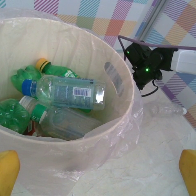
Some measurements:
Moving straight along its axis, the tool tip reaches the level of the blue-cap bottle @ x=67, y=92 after 20cm.
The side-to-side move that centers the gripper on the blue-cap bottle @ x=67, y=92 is 5cm left.
